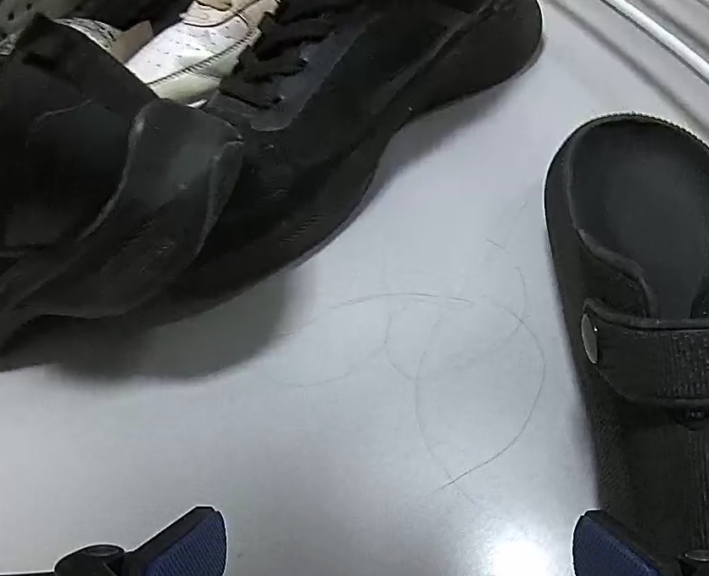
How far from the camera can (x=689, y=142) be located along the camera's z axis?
26.2 cm

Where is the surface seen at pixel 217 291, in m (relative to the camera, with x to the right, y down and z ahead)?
(-0.068, 0.001, 0.310)

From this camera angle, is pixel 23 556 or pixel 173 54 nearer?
pixel 23 556

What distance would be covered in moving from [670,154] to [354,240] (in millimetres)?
160

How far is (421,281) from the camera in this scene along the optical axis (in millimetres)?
292

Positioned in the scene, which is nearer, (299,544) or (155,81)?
(299,544)

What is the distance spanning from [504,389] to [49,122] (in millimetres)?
204

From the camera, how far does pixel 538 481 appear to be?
8.86 inches

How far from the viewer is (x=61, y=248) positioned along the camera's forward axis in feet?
0.75

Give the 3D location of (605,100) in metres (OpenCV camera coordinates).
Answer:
(0.146, -0.115, 0.343)

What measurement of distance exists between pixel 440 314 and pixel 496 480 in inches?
3.20

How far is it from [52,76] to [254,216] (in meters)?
0.12

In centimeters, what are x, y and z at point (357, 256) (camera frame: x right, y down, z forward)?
(0.1, -1.5, 31.0)

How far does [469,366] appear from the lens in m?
0.26

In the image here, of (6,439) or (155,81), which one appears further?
(155,81)

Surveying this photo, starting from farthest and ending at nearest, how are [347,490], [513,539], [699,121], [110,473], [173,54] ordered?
[173,54] > [699,121] > [110,473] > [347,490] > [513,539]

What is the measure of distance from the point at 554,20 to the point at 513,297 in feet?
0.77

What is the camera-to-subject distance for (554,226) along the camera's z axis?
0.862 feet

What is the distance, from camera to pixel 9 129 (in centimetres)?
19.4

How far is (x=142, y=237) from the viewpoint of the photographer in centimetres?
22.9

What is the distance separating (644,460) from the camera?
0.16m

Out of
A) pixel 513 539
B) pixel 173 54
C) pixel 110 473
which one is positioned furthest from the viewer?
pixel 173 54

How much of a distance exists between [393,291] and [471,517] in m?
0.11
